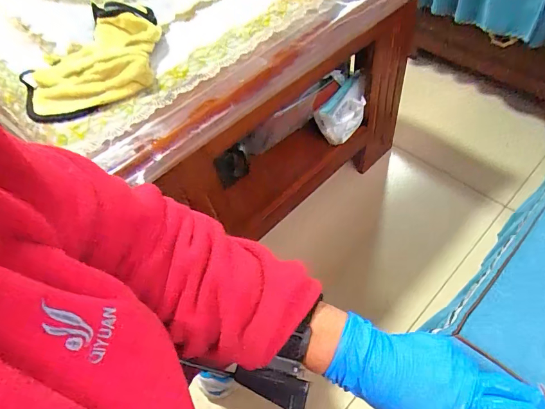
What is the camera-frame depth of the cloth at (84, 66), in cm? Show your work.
Edges: (23, 84), (162, 28)
Physical size across the line of sight ~ 22.0 cm
Apparent size = sqrt((162 - 23)**2 + (84 - 28)**2) = 150 px
Focal length ~ 370 px
Depth = focal length * physical size / apparent size = 370 * 22.0 / 150 = 54.3 cm
